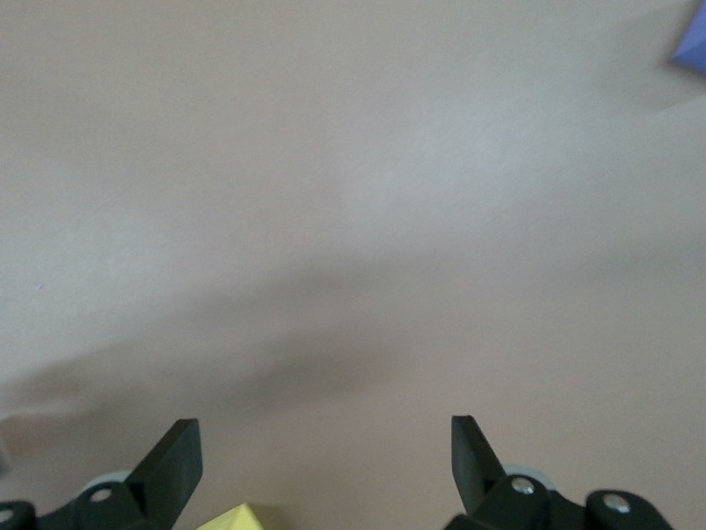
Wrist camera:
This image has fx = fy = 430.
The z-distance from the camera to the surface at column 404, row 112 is 39.6 centimetres.
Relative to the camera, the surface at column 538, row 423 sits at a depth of 42.0 centimetres.
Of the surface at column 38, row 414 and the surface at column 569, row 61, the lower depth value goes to the surface at column 569, row 61.
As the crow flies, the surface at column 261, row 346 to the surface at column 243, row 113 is 22.9 centimetres.
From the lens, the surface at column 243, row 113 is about 40.8 centimetres away.
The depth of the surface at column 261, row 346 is 43.3 centimetres.
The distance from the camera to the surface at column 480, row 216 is 40.2 centimetres.
